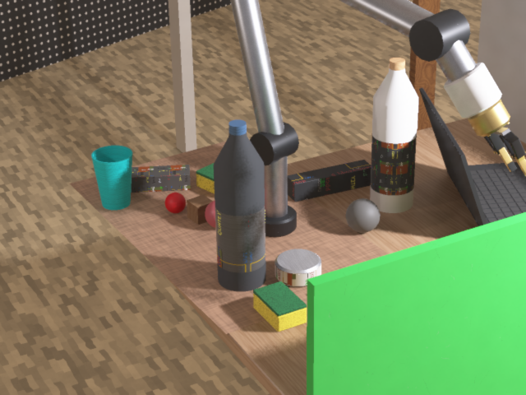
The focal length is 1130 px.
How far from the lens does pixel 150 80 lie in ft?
16.685

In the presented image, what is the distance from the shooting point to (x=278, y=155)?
212.8 centimetres

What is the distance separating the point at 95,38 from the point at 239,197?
363.4 cm

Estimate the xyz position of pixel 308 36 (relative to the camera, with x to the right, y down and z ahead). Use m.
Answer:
(0.224, -0.788, 5.559)

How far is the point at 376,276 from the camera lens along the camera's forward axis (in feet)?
5.285

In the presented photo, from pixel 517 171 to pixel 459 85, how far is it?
2.445ft

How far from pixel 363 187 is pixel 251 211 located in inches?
19.15

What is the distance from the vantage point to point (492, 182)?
93.57 inches

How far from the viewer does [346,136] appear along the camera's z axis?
4.524 metres

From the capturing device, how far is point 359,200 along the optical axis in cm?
219.9

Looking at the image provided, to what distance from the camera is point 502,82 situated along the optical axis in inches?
102.08

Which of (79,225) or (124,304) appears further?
(79,225)

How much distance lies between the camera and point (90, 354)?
324.0cm

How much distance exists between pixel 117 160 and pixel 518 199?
2.703 feet

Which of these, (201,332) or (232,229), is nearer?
(232,229)

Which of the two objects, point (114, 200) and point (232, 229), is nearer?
point (232, 229)

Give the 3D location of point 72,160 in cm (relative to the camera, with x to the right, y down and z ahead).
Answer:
(-73.2, -14.1, 436.4)

